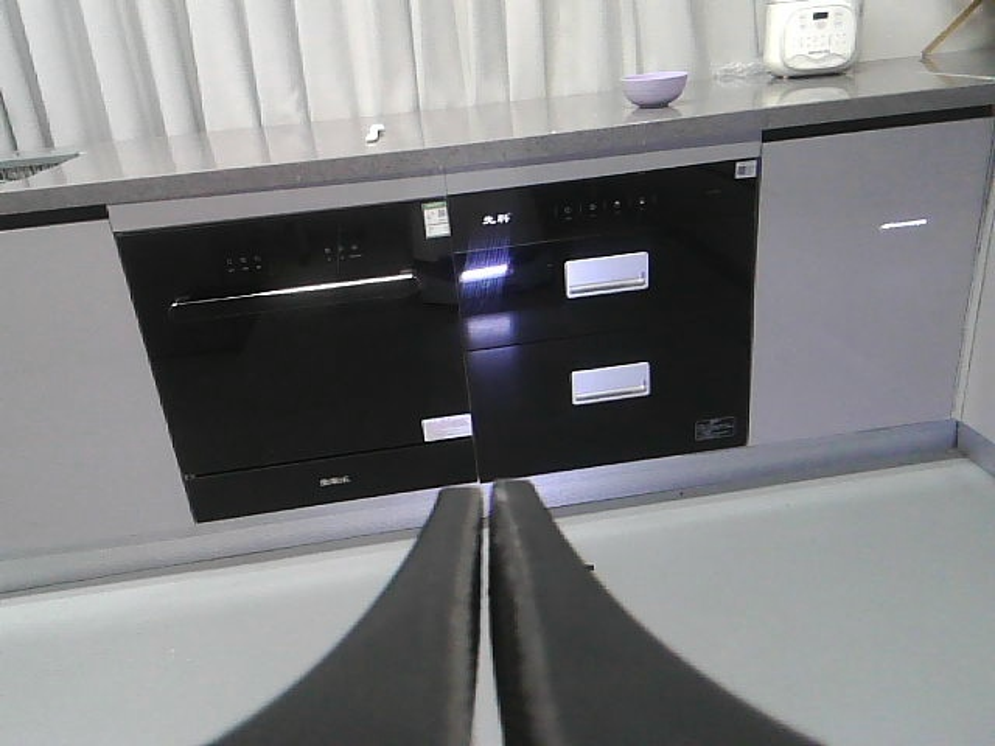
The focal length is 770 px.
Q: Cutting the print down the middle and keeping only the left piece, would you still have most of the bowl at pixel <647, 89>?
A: No.
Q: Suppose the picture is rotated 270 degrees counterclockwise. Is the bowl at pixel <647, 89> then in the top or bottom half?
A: Bottom.
